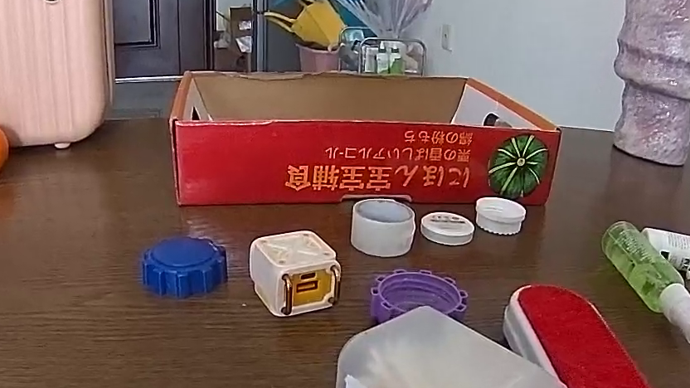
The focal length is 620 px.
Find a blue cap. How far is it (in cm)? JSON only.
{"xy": [183, 267], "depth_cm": 37.0}
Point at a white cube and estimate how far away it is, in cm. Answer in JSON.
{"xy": [296, 272], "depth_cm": 34.0}
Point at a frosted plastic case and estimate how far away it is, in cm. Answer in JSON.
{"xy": [444, 386], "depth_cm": 23.8}
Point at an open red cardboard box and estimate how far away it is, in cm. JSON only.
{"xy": [365, 168], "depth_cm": 48.5}
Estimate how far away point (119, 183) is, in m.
0.545
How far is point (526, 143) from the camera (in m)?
0.477
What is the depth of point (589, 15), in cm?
108.9
